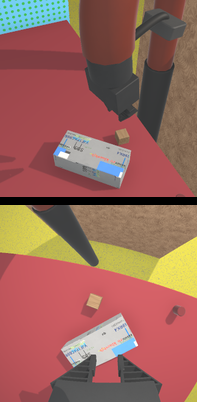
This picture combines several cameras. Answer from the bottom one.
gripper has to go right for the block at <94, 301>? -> No.
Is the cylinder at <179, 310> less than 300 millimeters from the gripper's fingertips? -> Yes.
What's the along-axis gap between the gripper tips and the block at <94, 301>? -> Close to 14.0 centimeters.
